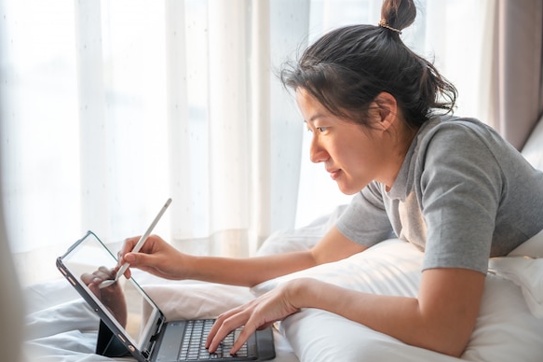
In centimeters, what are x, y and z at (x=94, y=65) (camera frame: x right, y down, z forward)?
(-45, -29, 156)

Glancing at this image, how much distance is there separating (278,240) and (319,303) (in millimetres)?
473

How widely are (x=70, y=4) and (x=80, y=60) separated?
136 mm

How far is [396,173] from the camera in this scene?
1134mm

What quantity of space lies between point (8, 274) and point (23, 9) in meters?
1.08

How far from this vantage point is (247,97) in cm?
179

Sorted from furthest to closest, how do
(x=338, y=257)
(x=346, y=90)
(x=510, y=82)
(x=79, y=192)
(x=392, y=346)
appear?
(x=510, y=82) > (x=79, y=192) > (x=338, y=257) > (x=346, y=90) > (x=392, y=346)

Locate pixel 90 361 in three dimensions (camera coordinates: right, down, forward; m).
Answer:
(-0.28, 0.28, 0.95)

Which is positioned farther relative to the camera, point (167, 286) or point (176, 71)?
point (176, 71)

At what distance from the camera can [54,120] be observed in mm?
1545

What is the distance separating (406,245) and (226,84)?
2.49ft

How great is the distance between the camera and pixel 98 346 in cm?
100

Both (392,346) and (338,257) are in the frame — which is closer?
(392,346)

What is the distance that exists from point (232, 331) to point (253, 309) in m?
0.06

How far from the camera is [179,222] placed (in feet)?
5.74

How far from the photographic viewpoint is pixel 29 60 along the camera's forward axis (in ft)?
4.86

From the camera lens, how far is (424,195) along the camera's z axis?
3.23 feet

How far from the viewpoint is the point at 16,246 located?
617mm

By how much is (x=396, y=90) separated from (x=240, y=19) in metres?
0.78

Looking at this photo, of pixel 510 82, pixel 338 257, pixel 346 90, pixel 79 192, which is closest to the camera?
pixel 346 90

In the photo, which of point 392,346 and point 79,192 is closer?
point 392,346

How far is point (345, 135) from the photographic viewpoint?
1.08 meters

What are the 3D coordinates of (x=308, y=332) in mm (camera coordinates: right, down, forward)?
(59, 240, 963)
